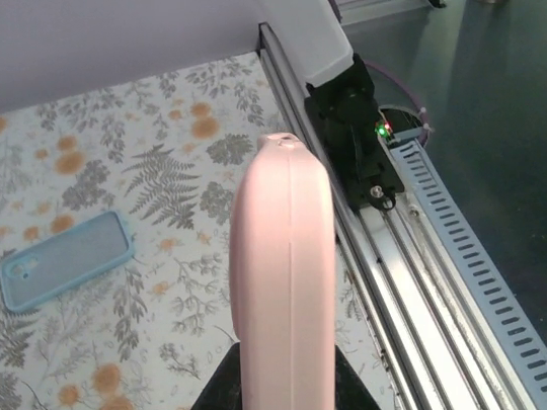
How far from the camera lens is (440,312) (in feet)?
1.456

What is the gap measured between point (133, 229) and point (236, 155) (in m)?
0.166

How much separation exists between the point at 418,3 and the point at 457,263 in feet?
1.635

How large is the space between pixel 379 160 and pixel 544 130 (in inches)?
8.95

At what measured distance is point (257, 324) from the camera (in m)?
0.061

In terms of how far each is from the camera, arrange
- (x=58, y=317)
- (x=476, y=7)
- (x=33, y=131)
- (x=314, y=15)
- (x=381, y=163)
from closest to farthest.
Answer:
(x=314, y=15), (x=58, y=317), (x=381, y=163), (x=33, y=131), (x=476, y=7)

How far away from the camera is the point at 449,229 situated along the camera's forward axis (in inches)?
19.58

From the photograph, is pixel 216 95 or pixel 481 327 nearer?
pixel 481 327

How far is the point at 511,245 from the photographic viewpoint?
47.7cm

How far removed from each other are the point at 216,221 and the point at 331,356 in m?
0.480

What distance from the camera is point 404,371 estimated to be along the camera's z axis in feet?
1.373

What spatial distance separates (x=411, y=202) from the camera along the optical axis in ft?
1.708

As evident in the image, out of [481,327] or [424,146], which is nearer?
[481,327]

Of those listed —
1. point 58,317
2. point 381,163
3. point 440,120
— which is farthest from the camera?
point 440,120

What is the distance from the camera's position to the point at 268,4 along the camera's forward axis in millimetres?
360

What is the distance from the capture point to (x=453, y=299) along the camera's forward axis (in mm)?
450

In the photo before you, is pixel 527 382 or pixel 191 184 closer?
pixel 527 382

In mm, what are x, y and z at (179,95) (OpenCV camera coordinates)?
(-144, -168, 677)

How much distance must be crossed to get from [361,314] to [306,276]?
41.6 cm

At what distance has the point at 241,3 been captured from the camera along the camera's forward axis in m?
0.717

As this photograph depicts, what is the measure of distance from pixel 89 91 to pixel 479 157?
61.8 centimetres

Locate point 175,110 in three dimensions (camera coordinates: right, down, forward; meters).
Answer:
(-0.146, -0.141, 0.658)

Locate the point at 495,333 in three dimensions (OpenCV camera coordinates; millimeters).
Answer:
(218, 126, 425)
